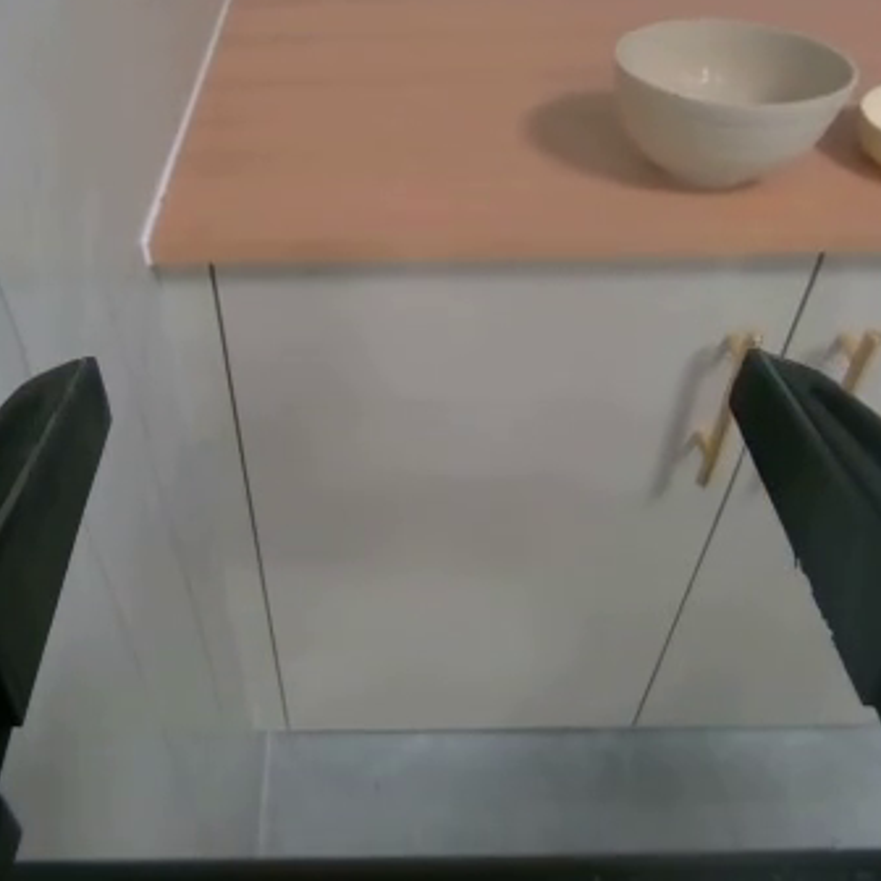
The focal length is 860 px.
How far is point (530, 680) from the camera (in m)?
0.855
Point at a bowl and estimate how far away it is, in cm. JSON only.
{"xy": [722, 121], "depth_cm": 48.0}
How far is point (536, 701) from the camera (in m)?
0.886
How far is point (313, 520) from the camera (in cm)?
66.8
